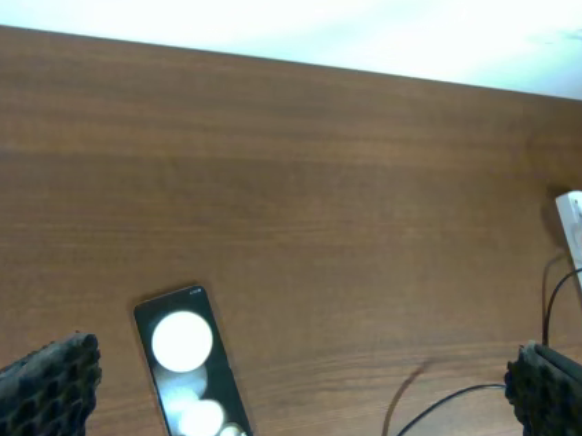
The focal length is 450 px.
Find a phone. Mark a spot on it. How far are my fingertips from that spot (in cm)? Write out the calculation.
Where the fingertips would meet: at (309, 365), depth ≈ 9.5 cm
Phone: at (186, 358), depth ≈ 42.7 cm
Forward = object depth − fingertip depth = 42.7 − 9.5 = 33.2 cm
Right of the fingertips ≈ -12.2 cm
Down from the fingertips ≈ 11.1 cm
Distance = √(forward² + right² + down²) = √(33.2² + (-12.2)² + 11.1²) = 37.1 cm
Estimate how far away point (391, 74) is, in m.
0.669
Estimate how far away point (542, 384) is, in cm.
8.9
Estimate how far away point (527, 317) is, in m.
0.598
